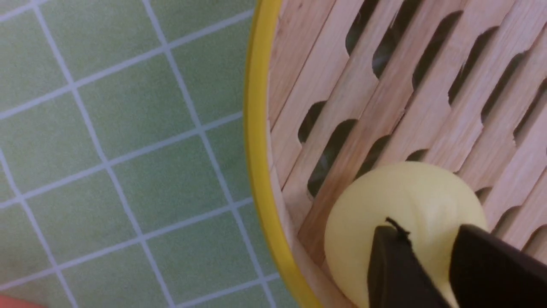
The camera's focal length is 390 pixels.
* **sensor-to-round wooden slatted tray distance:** 14.1 centimetres
